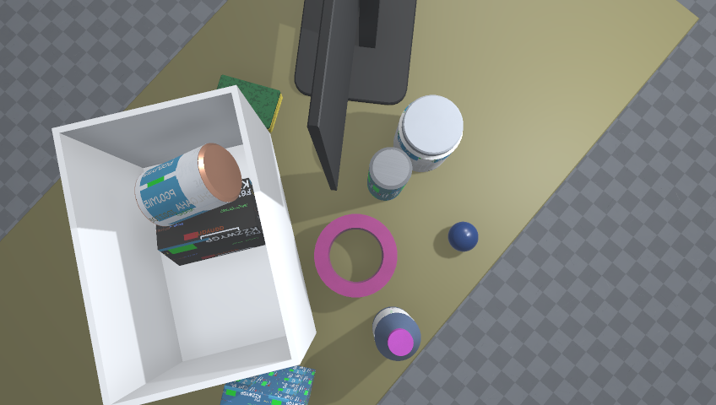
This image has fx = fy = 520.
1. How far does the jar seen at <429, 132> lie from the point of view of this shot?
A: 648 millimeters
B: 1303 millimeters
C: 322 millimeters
A
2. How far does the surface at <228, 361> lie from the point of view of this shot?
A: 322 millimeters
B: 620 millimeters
B
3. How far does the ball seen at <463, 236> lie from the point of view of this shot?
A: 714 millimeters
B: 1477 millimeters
A
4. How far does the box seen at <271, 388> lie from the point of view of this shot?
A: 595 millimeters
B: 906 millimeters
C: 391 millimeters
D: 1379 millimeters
A
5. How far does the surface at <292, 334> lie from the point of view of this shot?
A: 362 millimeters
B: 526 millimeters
B
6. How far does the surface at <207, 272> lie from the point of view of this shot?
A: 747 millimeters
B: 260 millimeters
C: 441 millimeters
A
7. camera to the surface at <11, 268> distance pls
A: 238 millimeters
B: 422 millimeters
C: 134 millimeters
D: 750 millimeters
D
